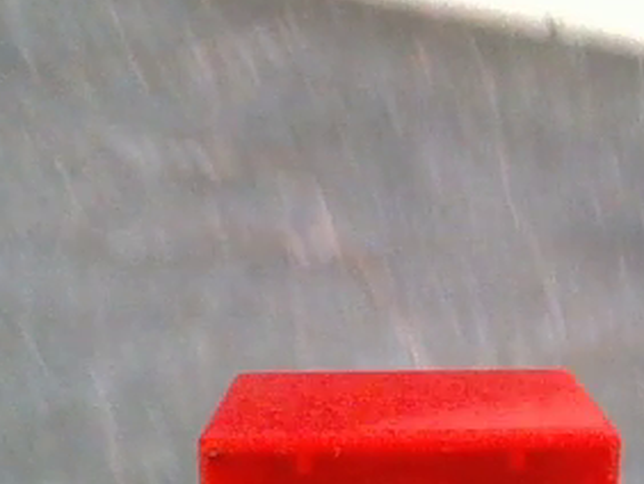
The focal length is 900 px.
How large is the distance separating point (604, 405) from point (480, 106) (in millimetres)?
82

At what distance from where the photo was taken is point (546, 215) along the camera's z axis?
22.5cm

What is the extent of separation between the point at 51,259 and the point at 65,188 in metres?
0.02

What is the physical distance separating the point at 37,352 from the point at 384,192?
3.50 inches

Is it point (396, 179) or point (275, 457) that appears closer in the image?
point (275, 457)

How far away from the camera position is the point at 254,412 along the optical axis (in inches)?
2.85

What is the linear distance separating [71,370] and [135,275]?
1.02 inches

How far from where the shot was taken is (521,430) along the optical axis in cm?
6.5

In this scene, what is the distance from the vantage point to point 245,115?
0.23 m

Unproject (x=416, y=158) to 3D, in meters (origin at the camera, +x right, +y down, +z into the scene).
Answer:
(0.024, -0.021, 0.226)

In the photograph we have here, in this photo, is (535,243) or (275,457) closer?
(275,457)

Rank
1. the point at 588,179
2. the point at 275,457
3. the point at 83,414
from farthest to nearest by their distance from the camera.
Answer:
the point at 588,179 → the point at 83,414 → the point at 275,457

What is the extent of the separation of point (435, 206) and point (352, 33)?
49 mm

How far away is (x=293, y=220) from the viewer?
220mm

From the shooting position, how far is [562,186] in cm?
22.8

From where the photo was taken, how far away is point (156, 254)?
0.705ft

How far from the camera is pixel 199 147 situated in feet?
0.73

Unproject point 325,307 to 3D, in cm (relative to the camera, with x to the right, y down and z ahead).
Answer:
(0.1, 1.6, 21.5)

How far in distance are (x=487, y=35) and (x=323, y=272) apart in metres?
0.08

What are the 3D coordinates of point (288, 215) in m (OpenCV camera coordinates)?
(-0.008, -0.006, 0.220)

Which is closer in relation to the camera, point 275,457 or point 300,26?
point 275,457

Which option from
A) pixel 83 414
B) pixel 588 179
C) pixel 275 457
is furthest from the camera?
pixel 588 179

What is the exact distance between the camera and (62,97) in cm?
22.2
